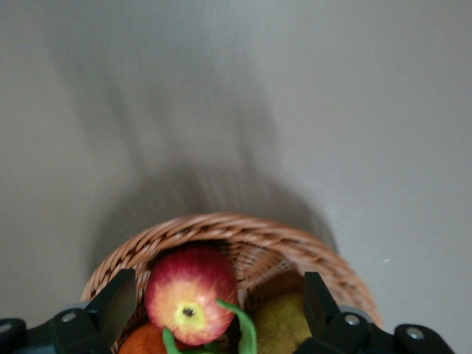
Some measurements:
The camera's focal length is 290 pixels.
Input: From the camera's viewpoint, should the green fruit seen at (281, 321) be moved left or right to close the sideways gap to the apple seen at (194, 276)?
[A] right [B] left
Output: [B]
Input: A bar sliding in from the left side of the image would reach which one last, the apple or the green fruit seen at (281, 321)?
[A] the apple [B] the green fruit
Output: [B]
